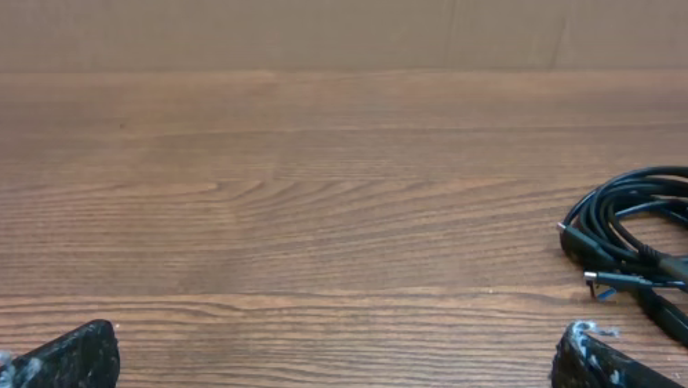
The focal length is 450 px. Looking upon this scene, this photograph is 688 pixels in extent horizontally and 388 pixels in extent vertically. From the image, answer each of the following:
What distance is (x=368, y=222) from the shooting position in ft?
1.119

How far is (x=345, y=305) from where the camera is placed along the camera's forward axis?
0.279 metres

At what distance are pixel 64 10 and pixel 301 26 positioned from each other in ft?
0.946

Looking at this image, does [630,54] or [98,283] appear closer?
[98,283]

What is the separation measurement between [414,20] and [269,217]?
1.142ft

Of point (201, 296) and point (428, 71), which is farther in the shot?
point (428, 71)

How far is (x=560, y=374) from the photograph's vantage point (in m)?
0.094

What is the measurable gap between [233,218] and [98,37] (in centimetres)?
37.6

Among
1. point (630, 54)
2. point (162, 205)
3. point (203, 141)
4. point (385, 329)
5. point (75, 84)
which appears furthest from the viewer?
point (630, 54)

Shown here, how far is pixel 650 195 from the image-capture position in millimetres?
344

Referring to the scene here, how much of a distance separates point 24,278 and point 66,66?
388 mm

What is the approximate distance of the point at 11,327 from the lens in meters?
0.262

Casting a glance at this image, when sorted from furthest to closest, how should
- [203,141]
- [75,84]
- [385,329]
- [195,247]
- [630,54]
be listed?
[630,54] > [75,84] > [203,141] > [195,247] > [385,329]

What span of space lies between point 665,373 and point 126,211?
0.372m

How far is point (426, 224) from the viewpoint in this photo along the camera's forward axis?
1.121 ft

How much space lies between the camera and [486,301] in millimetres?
282

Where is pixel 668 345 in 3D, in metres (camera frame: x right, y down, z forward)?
(0.187, 0.088, 0.257)

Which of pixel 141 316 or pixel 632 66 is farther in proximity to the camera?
pixel 632 66

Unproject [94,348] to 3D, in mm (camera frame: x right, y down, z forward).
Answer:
(-48, 30, 86)

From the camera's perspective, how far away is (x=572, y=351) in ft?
0.292

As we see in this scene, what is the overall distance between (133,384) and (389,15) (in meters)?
0.483

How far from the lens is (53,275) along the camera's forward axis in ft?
0.969

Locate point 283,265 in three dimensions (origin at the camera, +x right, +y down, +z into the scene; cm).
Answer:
(-4.1, 4.9, 30.6)
